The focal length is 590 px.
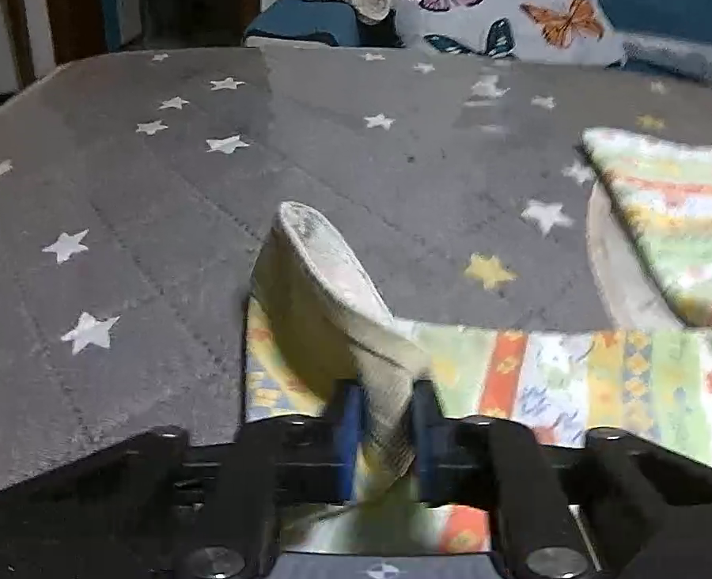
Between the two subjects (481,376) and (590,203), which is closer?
(481,376)

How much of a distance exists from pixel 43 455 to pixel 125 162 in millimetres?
216

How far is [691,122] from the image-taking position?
0.409 metres

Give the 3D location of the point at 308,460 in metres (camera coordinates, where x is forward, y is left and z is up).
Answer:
(0.098, 0.008, -0.029)

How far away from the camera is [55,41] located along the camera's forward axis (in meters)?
1.962

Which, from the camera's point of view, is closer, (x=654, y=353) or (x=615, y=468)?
(x=615, y=468)

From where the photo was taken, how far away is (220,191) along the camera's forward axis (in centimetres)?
30.7

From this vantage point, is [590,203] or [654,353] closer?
[654,353]

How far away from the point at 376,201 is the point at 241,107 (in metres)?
0.165

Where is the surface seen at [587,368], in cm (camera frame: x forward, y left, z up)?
(19.7, -8.1, -2.9)

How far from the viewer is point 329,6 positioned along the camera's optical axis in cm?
123.3

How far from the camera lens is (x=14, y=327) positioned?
0.722 feet

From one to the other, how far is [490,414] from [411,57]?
41.1 cm

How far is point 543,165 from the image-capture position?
13.21 inches

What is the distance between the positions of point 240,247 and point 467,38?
126.6 cm

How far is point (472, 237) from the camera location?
0.273 m

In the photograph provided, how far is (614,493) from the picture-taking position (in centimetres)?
7.8

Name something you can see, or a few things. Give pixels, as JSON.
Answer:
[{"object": "beige cuff", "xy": [327, 297]}]
